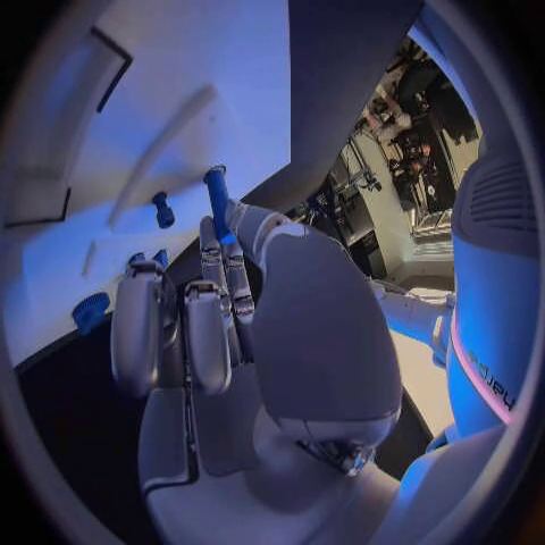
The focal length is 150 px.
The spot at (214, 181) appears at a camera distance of 11 centimetres.
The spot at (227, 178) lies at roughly 15 centimetres from the camera.
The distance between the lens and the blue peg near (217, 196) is 11 centimetres.
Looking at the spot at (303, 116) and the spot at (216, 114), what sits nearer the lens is the spot at (216, 114).
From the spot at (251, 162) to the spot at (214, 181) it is 6 centimetres.
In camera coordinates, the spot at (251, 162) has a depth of 15 centimetres.
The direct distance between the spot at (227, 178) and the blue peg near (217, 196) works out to 4 centimetres.
